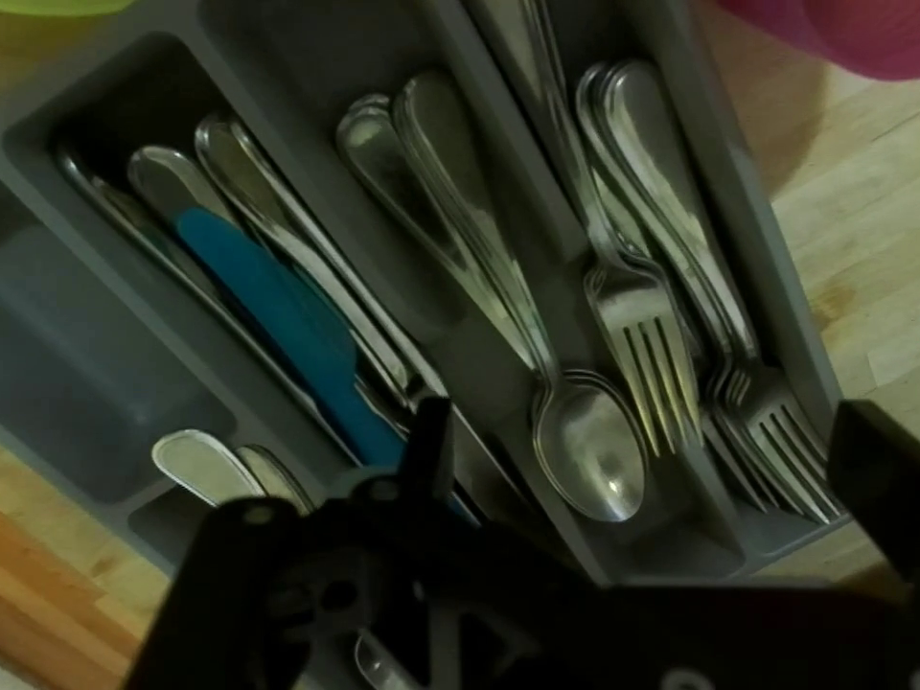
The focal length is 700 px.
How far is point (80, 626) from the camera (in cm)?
152.9
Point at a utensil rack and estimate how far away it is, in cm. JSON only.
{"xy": [46, 321], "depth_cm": 25.2}
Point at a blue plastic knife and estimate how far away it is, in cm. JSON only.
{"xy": [286, 316], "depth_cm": 24.0}
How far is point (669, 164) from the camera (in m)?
0.240
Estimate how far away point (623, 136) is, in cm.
23.3
